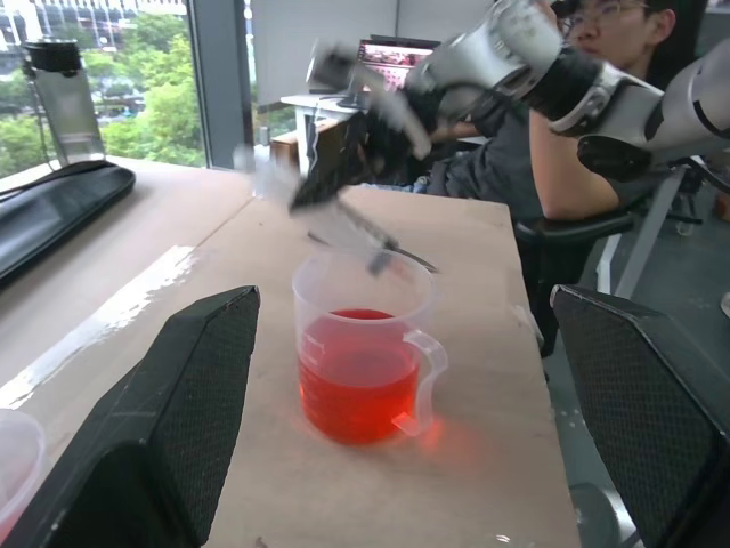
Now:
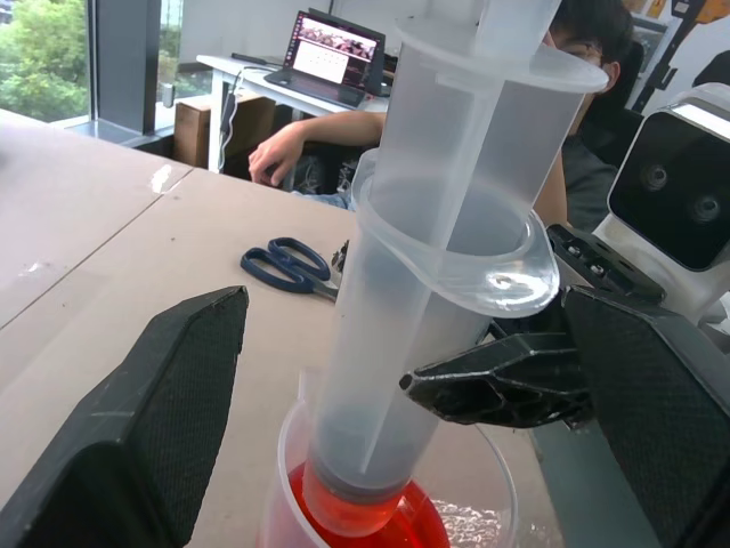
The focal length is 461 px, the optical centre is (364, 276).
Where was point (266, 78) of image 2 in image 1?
[338, 104]
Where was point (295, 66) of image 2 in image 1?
[365, 89]
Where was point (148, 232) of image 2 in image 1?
[244, 221]
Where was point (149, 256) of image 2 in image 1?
[245, 235]
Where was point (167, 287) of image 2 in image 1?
[257, 251]
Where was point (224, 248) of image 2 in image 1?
[297, 225]
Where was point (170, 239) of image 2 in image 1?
[259, 223]
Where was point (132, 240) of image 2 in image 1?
[234, 227]
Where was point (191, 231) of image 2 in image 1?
[274, 217]
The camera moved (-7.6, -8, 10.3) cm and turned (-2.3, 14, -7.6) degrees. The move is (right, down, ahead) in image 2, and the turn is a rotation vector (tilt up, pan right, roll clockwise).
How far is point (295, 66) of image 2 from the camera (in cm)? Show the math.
Same point in image 1: (365, 89)
Lens distortion: small
Without the rotation = (365, 89) rotated by (2.3, -14, 7.6) degrees = (277, 57)
Parallax in x = 277 - 295 = -18 px
Pixels from centre = 277 - 364 = -87 px
Depth = (focal length × move right - pixels from centre × move ahead) / parallax = (461 × (-7.6) - (-87) × 10.3) / (-18) = (-3503.6 - (-896.1)) / (-18) = -2607.5 / (-18) = 144.9 cm
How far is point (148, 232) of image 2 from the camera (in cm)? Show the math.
Same point in image 1: (244, 221)
Lens distortion: small
Without the rotation = (244, 221) rotated by (2.3, -14, 7.6) degrees = (123, 171)
Parallax in y = 171 - 232 = -61 px
Pixels from centre = 171 - 276 = -105 px
Depth = (focal length × move down - pixels from centre × move ahead) / parallax = (461 × (-8) - (-105) × 10.3) / (-61) = (-3688 - (-1081.5)) / (-61) = -2606.5 / (-61) = 42.7 cm
